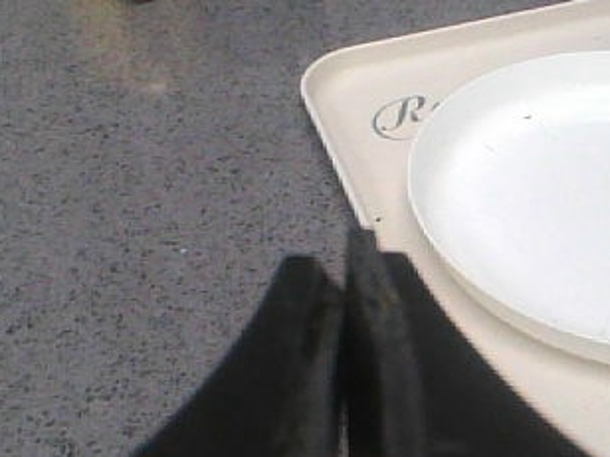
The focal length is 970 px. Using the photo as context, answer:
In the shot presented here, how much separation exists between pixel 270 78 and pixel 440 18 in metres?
0.105

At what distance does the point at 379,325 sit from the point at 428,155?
12.77 inches

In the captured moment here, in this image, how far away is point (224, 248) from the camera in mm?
400

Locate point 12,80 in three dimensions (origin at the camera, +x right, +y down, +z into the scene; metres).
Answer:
(-0.154, -0.078, 0.513)

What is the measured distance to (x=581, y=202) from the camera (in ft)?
1.306

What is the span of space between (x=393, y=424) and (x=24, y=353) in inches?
11.93

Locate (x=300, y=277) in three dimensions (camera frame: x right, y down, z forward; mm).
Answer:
(-1, 6, 113)

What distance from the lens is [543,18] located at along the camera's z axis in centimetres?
50.1

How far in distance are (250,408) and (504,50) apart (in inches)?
17.05

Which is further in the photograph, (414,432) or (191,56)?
(191,56)

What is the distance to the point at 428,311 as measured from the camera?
0.341 ft

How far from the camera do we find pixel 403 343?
3.79 inches

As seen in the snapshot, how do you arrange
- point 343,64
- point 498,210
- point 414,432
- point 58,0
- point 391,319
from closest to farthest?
point 414,432 < point 391,319 < point 498,210 < point 343,64 < point 58,0

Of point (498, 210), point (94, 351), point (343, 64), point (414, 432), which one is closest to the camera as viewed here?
point (414, 432)

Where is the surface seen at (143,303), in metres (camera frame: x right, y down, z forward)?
(-0.061, 0.028, 0.380)

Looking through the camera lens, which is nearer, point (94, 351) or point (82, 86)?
point (94, 351)

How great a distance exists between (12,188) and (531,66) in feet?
0.808

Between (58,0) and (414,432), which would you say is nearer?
(414,432)

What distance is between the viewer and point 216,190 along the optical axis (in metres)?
0.428

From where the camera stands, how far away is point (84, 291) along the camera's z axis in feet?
1.276

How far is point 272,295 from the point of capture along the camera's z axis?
0.363 feet

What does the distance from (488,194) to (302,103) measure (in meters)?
0.113

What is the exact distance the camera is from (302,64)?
502 mm
